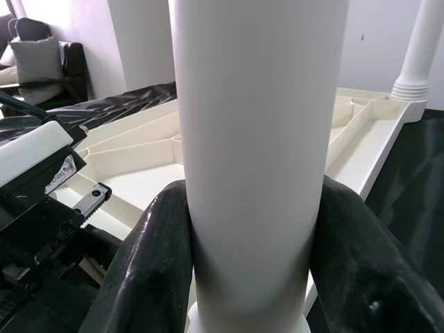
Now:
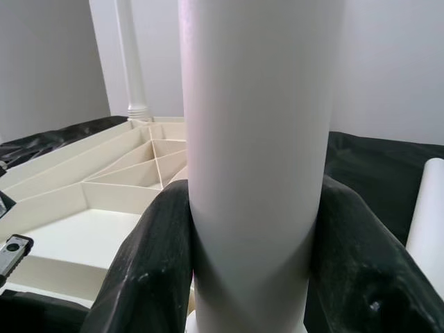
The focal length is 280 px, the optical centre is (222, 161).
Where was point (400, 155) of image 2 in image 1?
out of view
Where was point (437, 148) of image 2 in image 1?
out of view
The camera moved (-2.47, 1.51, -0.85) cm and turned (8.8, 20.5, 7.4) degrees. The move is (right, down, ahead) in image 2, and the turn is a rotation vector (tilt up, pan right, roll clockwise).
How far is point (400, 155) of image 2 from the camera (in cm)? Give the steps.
In image 1: out of view, so can't triangulate
Estimated depth ≈ 45.7 cm
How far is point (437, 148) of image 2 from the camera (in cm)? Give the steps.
In image 1: out of view, so can't triangulate
Estimated depth ≈ 43.7 cm
